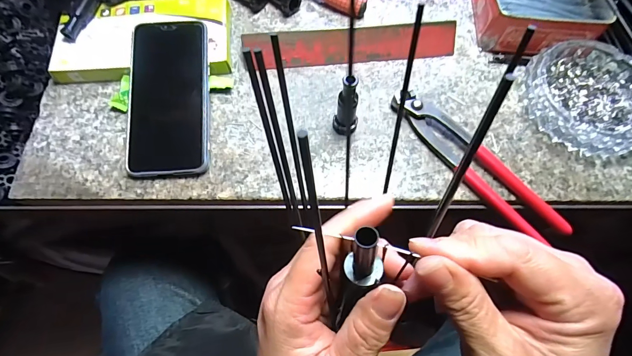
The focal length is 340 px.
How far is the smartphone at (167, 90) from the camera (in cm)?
32.9
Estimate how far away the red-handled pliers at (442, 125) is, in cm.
32.1
